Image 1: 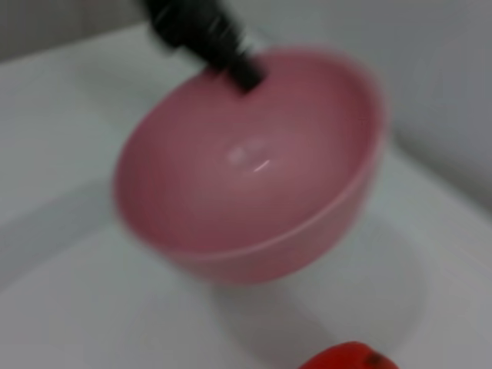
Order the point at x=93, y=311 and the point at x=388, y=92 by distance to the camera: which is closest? point at x=93, y=311
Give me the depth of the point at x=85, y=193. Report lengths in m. 0.530
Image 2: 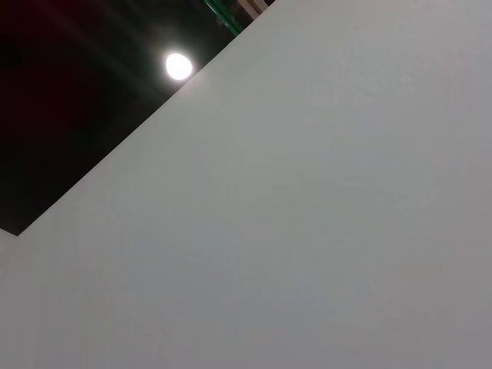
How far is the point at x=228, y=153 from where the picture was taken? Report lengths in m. 0.930
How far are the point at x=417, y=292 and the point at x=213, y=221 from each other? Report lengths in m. 0.385
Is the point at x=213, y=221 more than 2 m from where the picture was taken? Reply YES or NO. NO
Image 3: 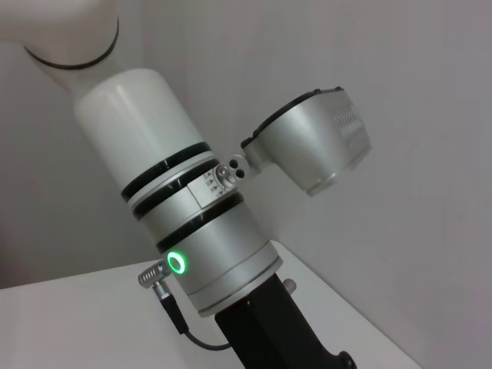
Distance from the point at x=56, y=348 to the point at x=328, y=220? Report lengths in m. 0.442
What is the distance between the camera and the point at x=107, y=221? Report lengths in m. 1.149
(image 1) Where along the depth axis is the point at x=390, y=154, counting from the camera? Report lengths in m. 0.585
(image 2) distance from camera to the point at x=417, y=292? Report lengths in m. 0.535
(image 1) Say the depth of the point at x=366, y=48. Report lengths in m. 0.563
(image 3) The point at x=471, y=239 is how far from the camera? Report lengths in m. 0.542
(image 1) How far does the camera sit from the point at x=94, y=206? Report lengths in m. 0.517
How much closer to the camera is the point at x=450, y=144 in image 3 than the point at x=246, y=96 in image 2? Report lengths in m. 0.478
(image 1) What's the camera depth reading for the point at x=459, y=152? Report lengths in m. 0.514
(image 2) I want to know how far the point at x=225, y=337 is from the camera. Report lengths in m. 0.652
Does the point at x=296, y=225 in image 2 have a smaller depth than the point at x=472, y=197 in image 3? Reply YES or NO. NO
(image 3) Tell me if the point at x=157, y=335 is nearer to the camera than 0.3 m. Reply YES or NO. NO
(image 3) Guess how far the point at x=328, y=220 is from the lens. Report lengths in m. 0.776
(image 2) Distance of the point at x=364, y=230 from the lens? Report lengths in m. 0.610
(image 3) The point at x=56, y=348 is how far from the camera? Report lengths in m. 0.596
